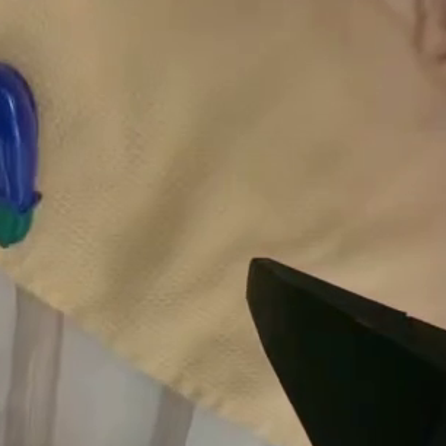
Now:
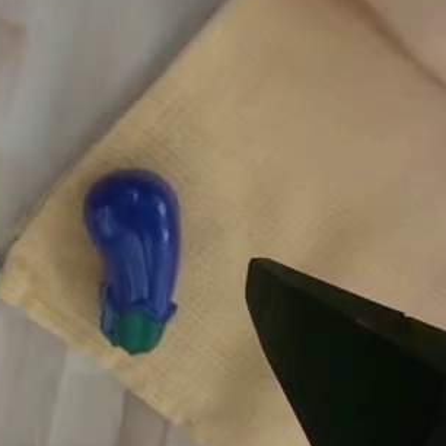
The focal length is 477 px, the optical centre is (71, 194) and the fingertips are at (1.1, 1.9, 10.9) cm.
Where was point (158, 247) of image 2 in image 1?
[13, 138]
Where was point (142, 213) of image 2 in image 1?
out of view
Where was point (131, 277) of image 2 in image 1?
out of view
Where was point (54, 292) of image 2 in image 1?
out of view
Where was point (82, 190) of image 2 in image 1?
out of view
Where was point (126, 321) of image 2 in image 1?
out of view
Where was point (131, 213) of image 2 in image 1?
out of view
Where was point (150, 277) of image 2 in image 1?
[9, 168]
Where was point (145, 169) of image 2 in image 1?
out of view
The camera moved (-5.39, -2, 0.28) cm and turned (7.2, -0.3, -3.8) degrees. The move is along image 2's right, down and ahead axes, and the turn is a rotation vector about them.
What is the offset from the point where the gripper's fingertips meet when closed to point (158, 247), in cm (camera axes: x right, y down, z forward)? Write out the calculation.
In image 1: (13, 138)
Lens distortion: small
With the camera's turn undone = (13, 138) rotated by (-7.2, 0.3, 3.8) degrees = (18, 195)
Shift in x = 18 - 158 = -140 px
Pixels from centre = 18 - 71 = -53 px
Depth = (focal length * move right - pixels from centre * move ahead) / shift = (477 * (-5.39) - (-53) * 0.28) / (-140) = (-2571.03 - (-14.84)) / (-140) = -2556.19 / (-140) = 18.3 cm
Right of the camera = (x - centre x) * depth / focal length = (158 - 71) * 18.3 / 477 = 3.3 cm
Down from the camera = (y - centre y) * depth / focal length = (247 - 194) * 18.3 / 477 = 2.0 cm
From the fingertips = (right, down, depth) - fingertips = (3.3, 2.0, 18.3) - (1.1, 1.9, 10.9) = (2.2, 0.1, 7.4) cm
Between the fingers? no
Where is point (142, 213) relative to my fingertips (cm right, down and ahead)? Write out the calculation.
In image 1: out of view, so can't triangulate
Depth ~ 17.4 cm
Right of the camera = (x - centre x) * depth / focal length = (142 - 71) * 17.4 / 477 = 2.6 cm
Down from the camera = (y - centre y) * depth / focal length = (213 - 194) * 17.4 / 477 = 0.7 cm
From the fingertips = (right, down, depth) - fingertips = (2.6, 0.7, 17.4) - (1.1, 1.9, 10.9) = (1.5, -1.2, 6.5) cm
Between the fingers? no
